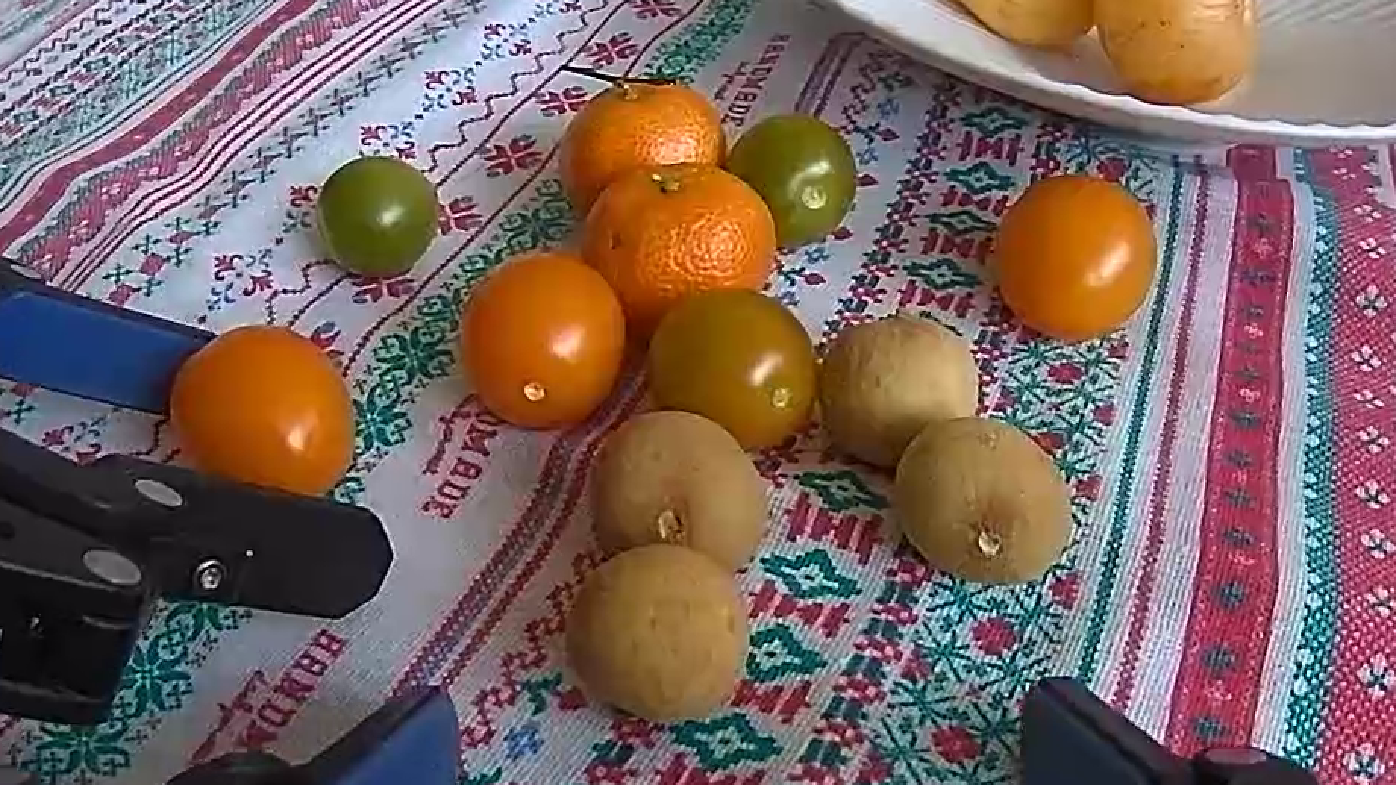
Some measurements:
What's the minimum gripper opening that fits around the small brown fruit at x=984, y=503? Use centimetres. About 2.7 cm.
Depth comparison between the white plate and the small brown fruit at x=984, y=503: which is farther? The white plate.
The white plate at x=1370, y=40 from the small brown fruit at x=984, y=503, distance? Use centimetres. About 22.4 cm.
